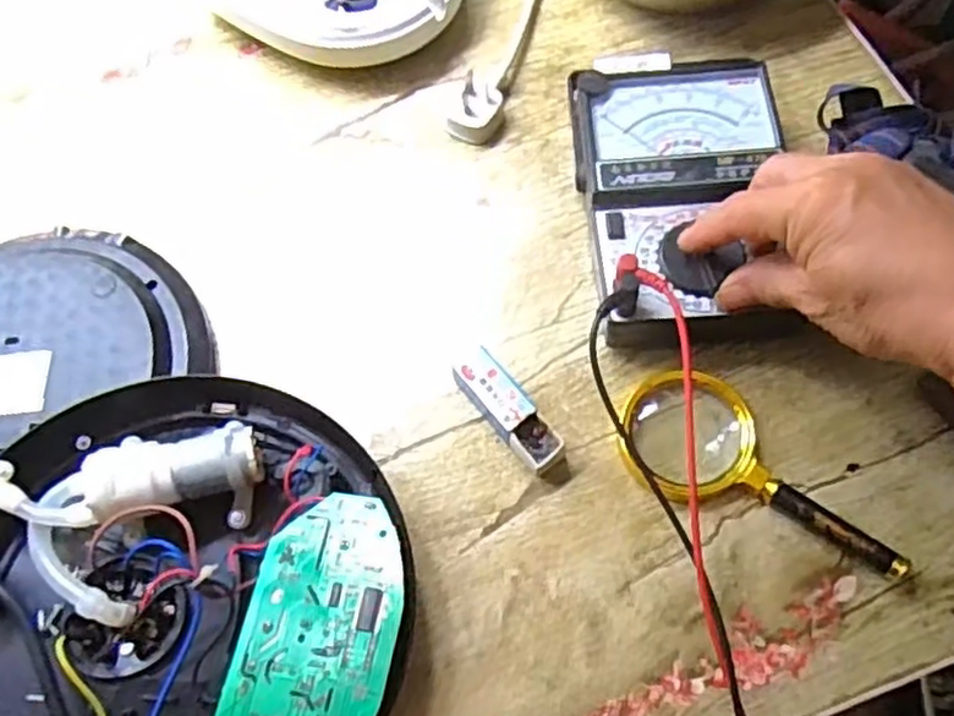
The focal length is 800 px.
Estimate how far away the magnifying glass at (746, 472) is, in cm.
40.2
